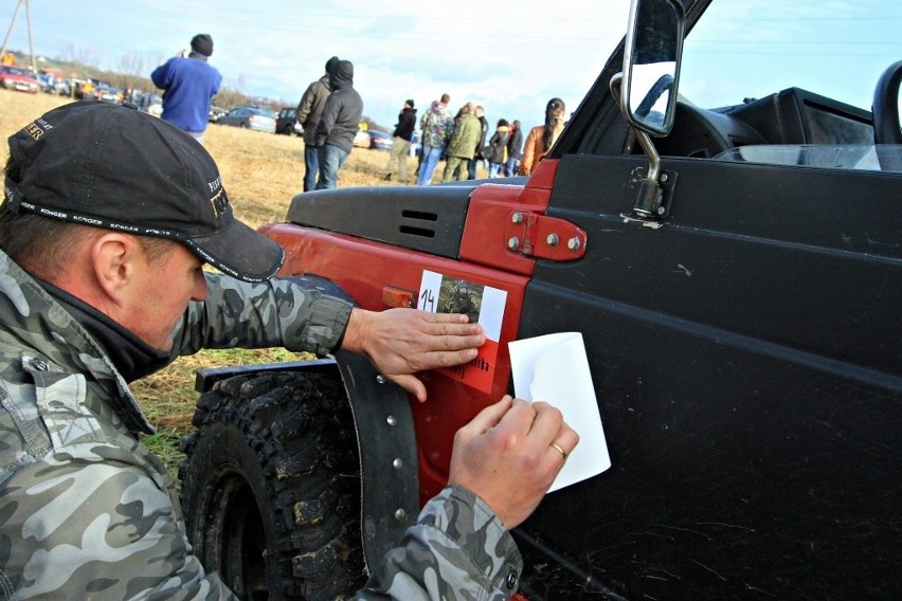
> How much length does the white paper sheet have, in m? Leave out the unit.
0.21
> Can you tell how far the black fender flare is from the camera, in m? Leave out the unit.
1.80
